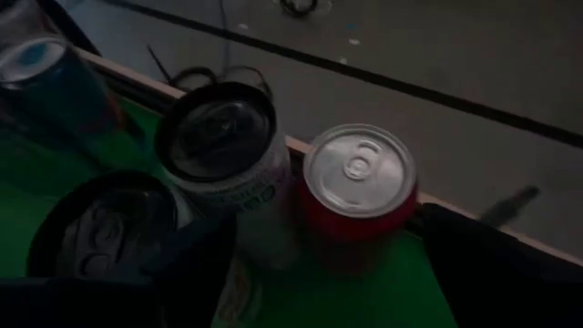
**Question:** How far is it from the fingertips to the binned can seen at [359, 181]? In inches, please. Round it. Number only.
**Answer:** 2

